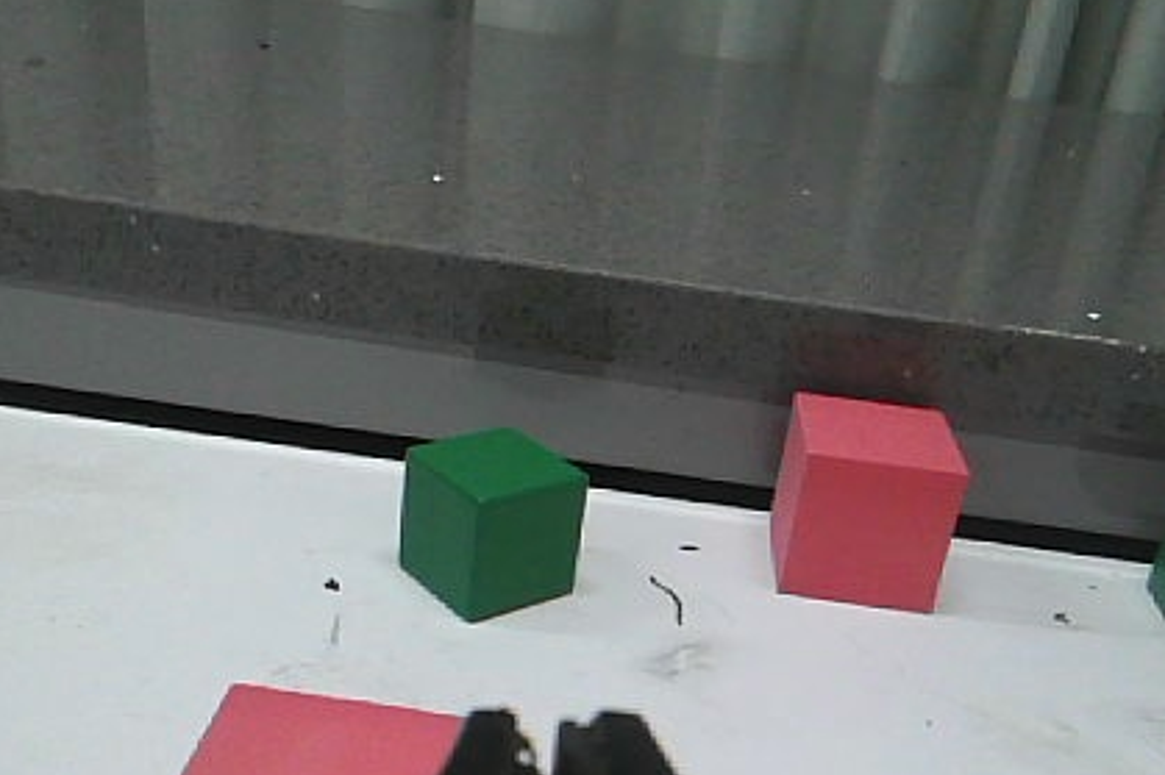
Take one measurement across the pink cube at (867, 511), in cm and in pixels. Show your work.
Physical span ≈ 7.8 cm
Edge pixels: (854, 600), (883, 405)
Apparent span = sqrt((883 - 854)^2 + (600 - 405)^2) = 197 px
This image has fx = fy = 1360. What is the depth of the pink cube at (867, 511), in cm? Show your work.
Depth = focal length * physical span / apparent span = 1360 * 7.8 / 197 = 53.8 cm
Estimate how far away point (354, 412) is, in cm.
58.5
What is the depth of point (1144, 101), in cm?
111.5
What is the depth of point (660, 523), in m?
0.562
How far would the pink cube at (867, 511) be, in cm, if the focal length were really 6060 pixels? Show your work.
Depth = focal length * physical span / apparent span = 6060 * 7.8 / 197 = 239.9 cm
